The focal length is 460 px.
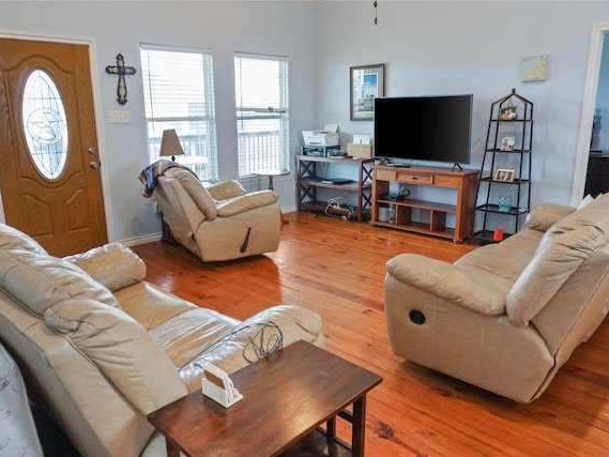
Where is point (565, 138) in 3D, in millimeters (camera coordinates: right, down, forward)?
(2501, -862, 4481)

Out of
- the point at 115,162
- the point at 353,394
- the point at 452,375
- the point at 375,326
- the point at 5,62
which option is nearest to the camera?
the point at 353,394

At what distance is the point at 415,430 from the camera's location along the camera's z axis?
2024 millimetres

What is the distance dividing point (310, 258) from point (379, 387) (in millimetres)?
2169

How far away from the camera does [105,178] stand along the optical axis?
15.0 feet

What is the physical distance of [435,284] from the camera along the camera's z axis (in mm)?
2107

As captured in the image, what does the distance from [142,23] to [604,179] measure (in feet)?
18.7

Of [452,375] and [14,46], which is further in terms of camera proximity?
[14,46]

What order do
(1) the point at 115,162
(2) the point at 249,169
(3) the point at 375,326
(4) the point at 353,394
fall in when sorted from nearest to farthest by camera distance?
1. (4) the point at 353,394
2. (3) the point at 375,326
3. (1) the point at 115,162
4. (2) the point at 249,169

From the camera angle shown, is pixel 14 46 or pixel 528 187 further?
pixel 528 187

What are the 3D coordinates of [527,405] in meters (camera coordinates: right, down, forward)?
(1.05, 0.83, 2.20)

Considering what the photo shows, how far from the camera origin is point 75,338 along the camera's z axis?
112cm

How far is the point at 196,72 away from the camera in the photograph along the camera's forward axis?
5.12 m

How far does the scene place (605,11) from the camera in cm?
411

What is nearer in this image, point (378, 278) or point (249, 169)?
point (378, 278)

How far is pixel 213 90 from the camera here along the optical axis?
5.28 meters

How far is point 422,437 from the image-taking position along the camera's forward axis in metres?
1.98

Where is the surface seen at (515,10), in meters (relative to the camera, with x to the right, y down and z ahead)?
(2.07, -2.15, 4.58)

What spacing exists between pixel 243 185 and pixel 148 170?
5.98 ft

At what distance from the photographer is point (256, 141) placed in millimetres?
5951

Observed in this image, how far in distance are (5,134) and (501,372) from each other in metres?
4.18

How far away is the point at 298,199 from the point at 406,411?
457 cm

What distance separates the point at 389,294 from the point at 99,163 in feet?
11.2
